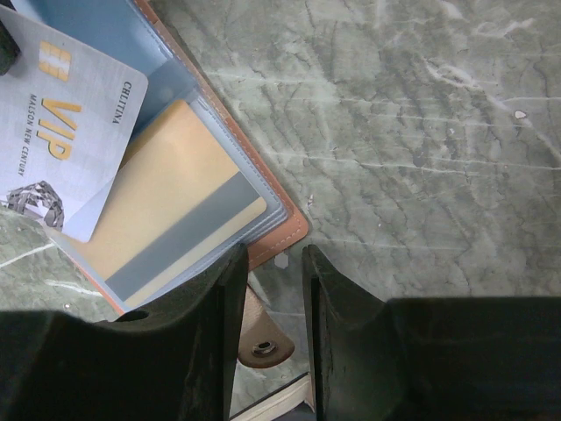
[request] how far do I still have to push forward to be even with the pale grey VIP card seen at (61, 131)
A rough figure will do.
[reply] about 2cm
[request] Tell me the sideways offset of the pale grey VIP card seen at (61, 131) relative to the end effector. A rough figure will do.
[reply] 8cm left
